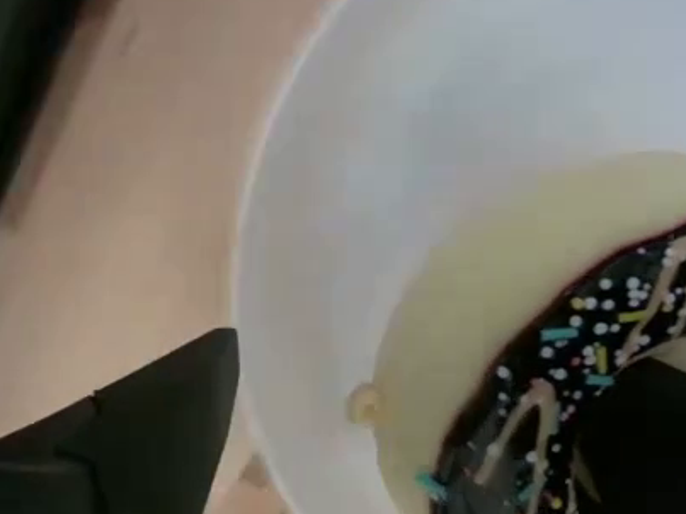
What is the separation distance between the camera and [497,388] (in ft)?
0.31

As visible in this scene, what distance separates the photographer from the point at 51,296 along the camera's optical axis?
13.8 centimetres

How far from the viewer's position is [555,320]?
0.09 m

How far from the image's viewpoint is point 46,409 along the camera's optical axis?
14.8 centimetres

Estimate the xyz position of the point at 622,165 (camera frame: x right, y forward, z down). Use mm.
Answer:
(52, 102, -17)

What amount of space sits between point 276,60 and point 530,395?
0.08m

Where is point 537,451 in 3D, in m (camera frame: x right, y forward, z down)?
(0.034, 0.094, 0.034)

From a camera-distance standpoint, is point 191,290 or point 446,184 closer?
point 446,184

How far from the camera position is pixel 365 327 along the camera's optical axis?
0.11 metres

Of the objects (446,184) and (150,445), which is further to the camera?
(446,184)

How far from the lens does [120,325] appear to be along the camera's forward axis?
0.14 meters

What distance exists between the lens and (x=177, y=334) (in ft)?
0.44

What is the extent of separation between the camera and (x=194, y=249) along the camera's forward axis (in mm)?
129

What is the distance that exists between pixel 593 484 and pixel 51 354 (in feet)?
0.42

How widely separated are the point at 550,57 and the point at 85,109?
0.322ft

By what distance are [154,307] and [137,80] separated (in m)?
0.05

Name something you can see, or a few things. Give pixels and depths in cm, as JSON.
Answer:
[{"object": "chocolate donut", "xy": [562, 346], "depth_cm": 9.0}]
